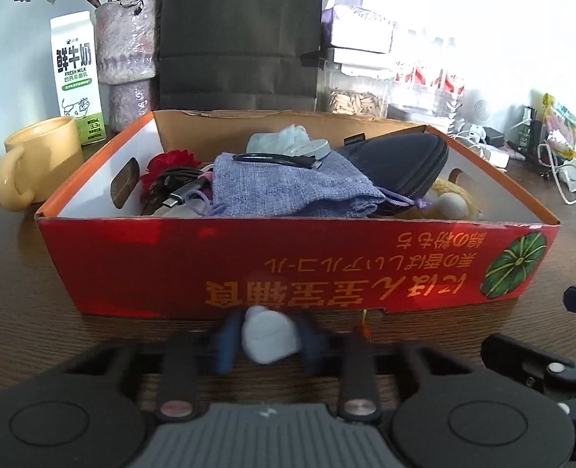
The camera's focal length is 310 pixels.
<question>Is the distance from the camera to the spot at pixel <406, 170> smaller than the distance from the camera to the spot at pixel <31, 163>?</question>
<answer>yes</answer>
<question>With the red box at <297, 270> as zero, what's the depth of the spot at pixel <129, 60>?</question>
<answer>9.9 inches</answer>
<question>Estimate the camera's range to the spot at pixel <25, 247>.</question>
<answer>8.2 inches</answer>
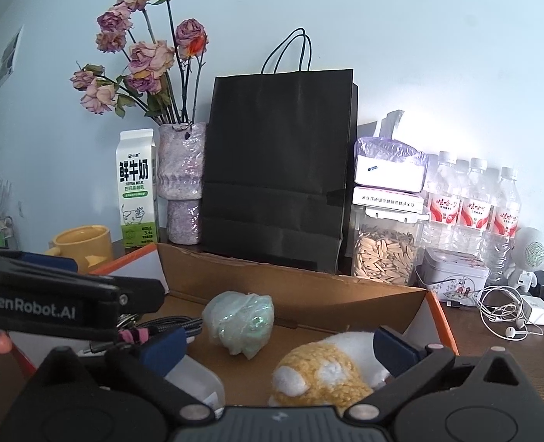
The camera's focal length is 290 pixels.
<question>Is the distance from the camera to the tin at <454, 278> smaller than the distance from the camera to the spot at pixel <434, 65>?</question>
<answer>yes</answer>
<question>With the spot at pixel <228, 279> as zero, what's the depth of the spot at pixel <246, 247>?</question>
<answer>7.2 inches</answer>
<question>Estimate the camera's range to the spot at pixel <502, 148>.</question>
<answer>15.7 inches</answer>
